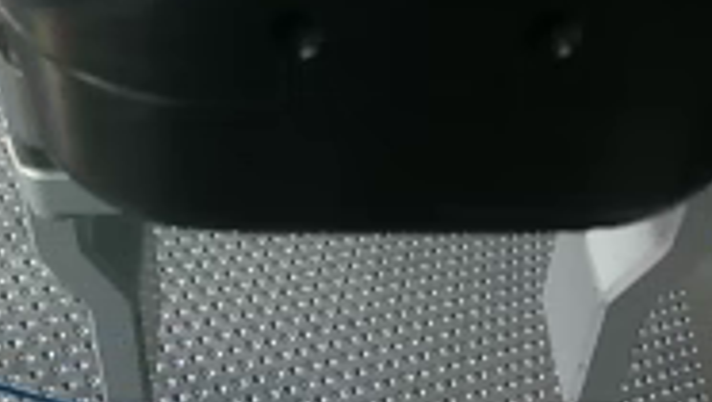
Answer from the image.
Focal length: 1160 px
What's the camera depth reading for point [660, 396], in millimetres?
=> 812 millimetres
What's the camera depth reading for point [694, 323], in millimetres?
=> 916 millimetres
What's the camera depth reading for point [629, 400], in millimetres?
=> 797 millimetres
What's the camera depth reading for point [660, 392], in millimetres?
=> 818 millimetres
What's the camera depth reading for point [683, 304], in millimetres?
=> 939 millimetres
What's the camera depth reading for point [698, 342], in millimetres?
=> 894 millimetres
